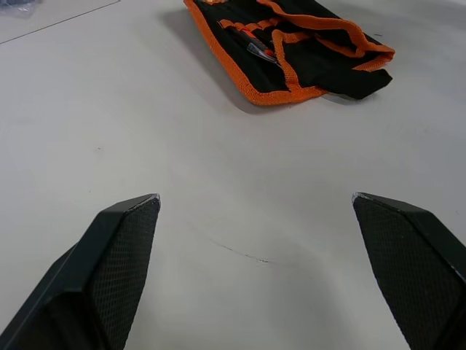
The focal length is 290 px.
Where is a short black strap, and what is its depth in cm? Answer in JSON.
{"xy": [357, 84], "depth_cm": 20.8}
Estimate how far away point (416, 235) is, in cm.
6.8
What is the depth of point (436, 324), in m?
0.062
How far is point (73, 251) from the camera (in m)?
0.062
